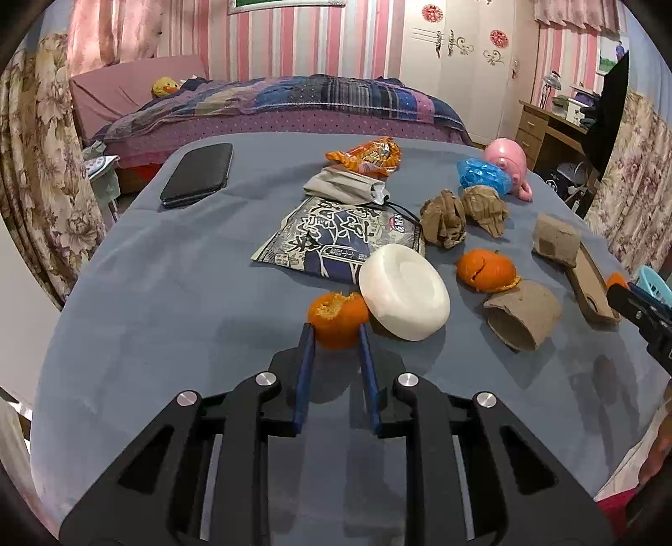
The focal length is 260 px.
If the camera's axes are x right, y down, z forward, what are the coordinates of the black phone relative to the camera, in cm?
(-16.7, -11.2, 26.9)
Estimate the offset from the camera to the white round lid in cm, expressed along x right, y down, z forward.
(3.6, 1.3, 13.3)
